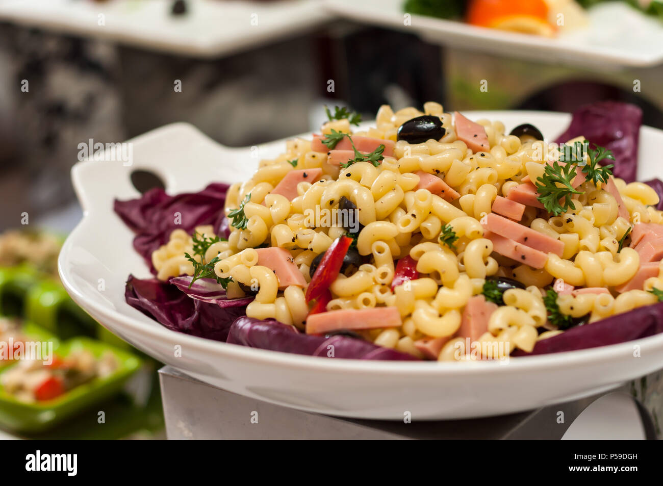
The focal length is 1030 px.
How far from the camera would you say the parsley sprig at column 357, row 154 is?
56.5 cm.
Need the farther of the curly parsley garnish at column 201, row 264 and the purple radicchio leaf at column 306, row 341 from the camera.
The curly parsley garnish.
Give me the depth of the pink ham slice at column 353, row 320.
49.0 cm.
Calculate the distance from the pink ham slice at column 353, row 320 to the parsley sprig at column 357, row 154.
11.3 cm.
